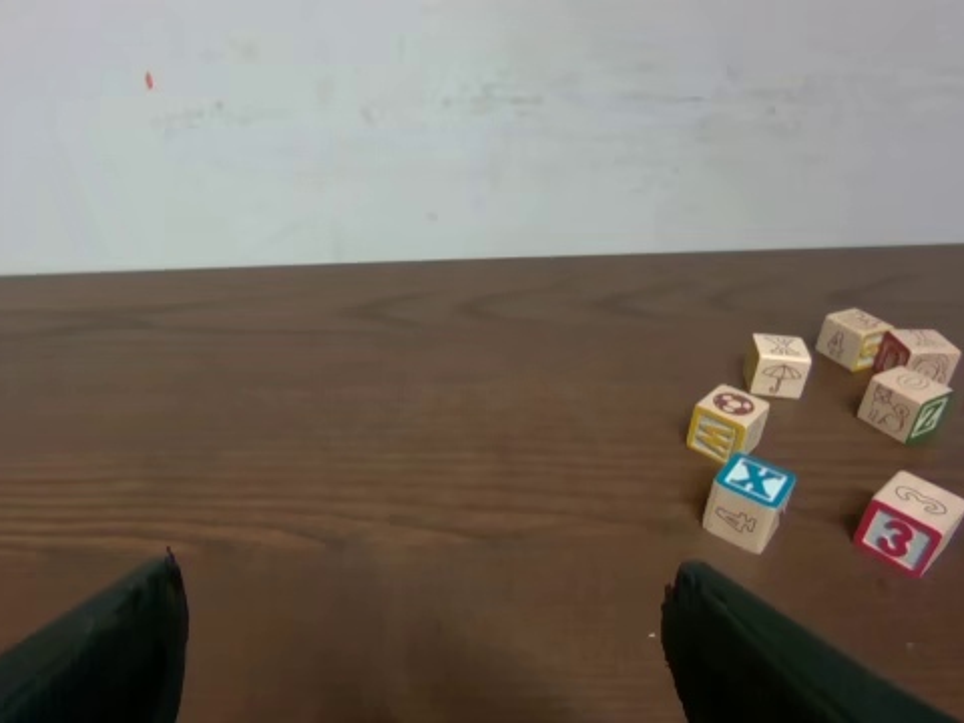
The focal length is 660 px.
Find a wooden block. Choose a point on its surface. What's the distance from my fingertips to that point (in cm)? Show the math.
Where the fingertips would meet: pixel (420, 593), depth ≈ 9.5 cm
Wooden block: pixel (728, 422), depth ≈ 34.8 cm
Forward = object depth − fingertip depth = 34.8 − 9.5 = 25.3 cm
Right of the fingertips ≈ 16.2 cm
Down from the fingertips ≈ -0.2 cm
Distance = √(forward² + right² + down²) = √(25.3² + 16.2² + (-0.2)²) = 30.0 cm
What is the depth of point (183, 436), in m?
0.396
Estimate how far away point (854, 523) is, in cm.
32.2
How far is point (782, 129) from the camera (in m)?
0.553
